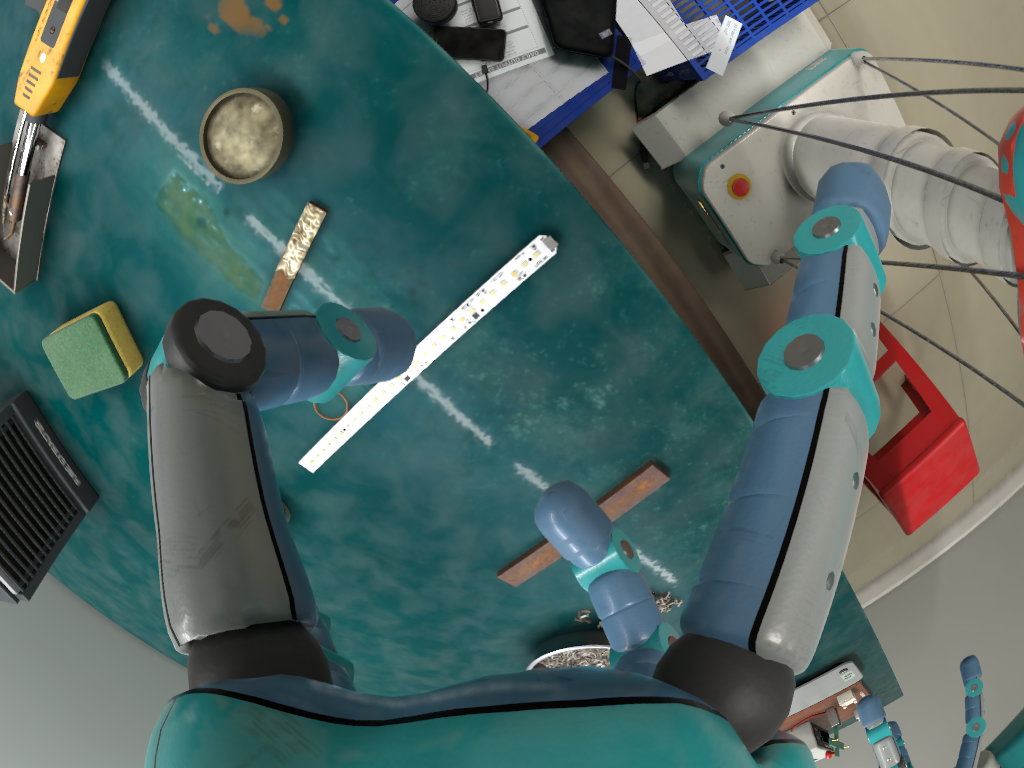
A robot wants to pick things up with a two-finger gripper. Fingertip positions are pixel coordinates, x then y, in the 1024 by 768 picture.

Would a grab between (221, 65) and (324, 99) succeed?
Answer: No

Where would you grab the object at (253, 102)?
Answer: [[245, 73], [259, 194]]

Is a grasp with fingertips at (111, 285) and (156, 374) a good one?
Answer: No

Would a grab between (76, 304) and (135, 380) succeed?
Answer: Yes

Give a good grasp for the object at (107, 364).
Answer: [[75, 304], [118, 387]]

